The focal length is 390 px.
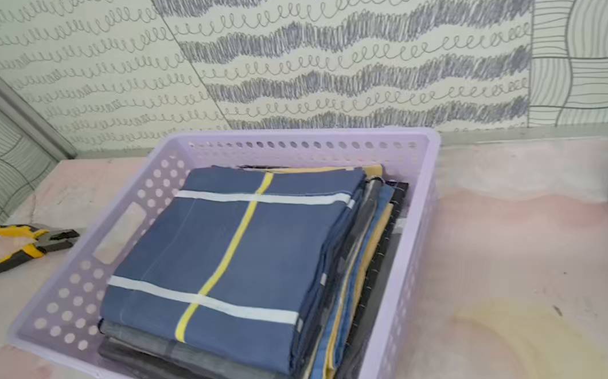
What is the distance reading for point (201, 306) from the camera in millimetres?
336

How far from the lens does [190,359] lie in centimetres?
32.0

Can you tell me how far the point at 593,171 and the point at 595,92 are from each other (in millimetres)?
94

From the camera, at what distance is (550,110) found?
0.409 m

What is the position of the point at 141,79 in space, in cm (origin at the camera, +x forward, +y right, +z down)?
(61.0, -21.8, -13.9)

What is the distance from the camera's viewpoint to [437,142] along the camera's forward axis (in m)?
0.330

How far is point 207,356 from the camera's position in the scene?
0.313 m

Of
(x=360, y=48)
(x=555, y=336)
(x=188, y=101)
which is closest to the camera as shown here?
(x=555, y=336)

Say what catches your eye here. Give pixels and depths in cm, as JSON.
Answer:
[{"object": "basket", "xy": [393, 311], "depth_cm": 23.8}, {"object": "pillowcase", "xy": [236, 261], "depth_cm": 35.8}]

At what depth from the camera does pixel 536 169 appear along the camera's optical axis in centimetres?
36.9

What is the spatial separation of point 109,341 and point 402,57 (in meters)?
0.414

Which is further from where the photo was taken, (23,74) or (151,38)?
(23,74)

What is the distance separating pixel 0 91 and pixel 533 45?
0.785 metres

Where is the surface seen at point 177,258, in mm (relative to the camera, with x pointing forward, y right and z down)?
(401, -119, 65)

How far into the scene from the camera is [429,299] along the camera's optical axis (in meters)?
0.325

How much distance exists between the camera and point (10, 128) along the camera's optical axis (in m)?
0.750

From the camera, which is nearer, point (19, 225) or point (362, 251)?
point (362, 251)

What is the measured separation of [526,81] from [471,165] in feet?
0.341
